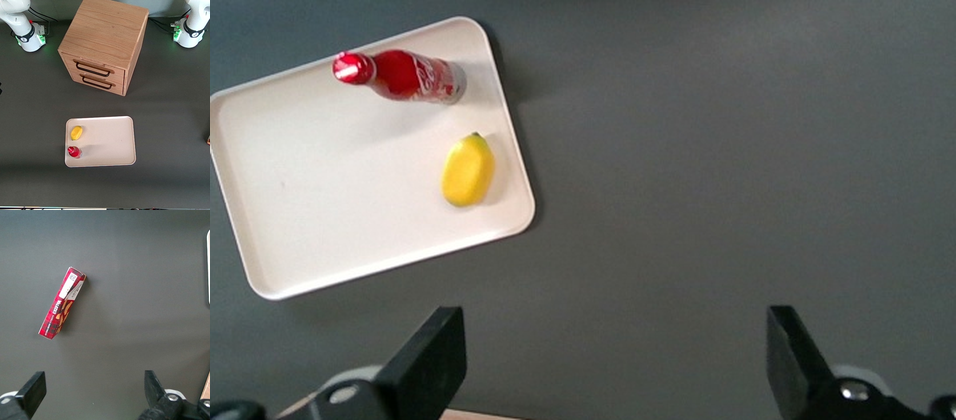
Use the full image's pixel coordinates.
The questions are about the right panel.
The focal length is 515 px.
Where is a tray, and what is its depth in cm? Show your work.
Position in the image: (318, 194)
Edges: (225, 201), (510, 118)
Apparent size = √((510 - 225)² + (201 - 118)²) = 297 px
True size ≈ 37.3 cm
Distance from the camera = focal length × true size / apparent size = 515 × 37.3 / 297 = 64.7 cm
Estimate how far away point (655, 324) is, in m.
0.608
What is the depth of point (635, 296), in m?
0.609
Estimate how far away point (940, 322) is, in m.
0.590
